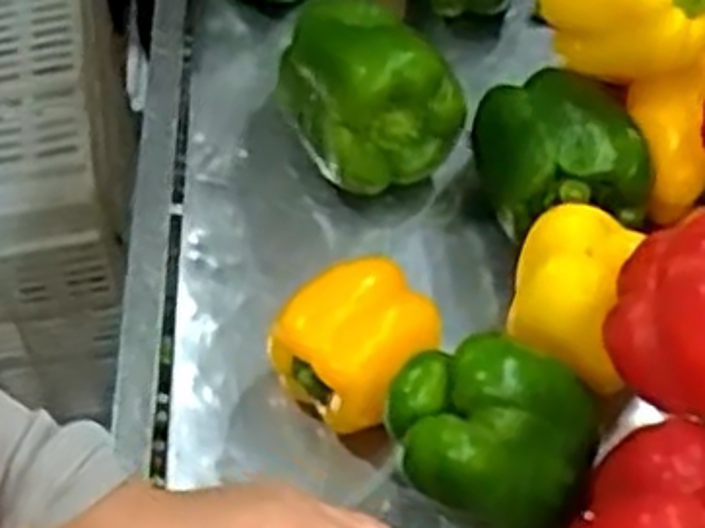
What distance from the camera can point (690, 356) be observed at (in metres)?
0.516

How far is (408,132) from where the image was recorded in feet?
2.249

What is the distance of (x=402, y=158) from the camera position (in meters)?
0.698

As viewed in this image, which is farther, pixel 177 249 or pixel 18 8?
pixel 18 8

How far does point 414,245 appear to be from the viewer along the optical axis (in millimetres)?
695

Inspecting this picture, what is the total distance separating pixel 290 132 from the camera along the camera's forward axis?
2.433 ft

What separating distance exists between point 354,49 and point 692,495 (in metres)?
0.299

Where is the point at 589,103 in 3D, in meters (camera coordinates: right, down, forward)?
(0.125, -0.084, 0.660)

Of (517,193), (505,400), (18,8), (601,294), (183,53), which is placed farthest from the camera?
(18,8)

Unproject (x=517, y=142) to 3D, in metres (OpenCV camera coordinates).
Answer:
(0.086, -0.064, 0.654)

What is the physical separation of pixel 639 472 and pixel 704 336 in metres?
0.063

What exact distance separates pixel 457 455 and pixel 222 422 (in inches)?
6.30

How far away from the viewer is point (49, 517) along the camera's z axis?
16.08 inches

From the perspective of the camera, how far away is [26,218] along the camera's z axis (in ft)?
3.324

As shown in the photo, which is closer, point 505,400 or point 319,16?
point 505,400

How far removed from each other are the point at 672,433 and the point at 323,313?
6.71 inches

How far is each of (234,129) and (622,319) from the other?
0.340 metres

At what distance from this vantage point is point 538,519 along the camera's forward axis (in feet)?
1.874

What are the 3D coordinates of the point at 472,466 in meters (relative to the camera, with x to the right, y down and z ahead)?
(0.051, 0.086, 0.524)

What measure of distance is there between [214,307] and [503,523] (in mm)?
201

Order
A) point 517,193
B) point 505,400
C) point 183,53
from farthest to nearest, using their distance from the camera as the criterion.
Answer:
point 183,53 > point 517,193 > point 505,400

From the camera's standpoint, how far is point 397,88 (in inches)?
26.24

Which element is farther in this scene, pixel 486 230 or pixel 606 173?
pixel 486 230
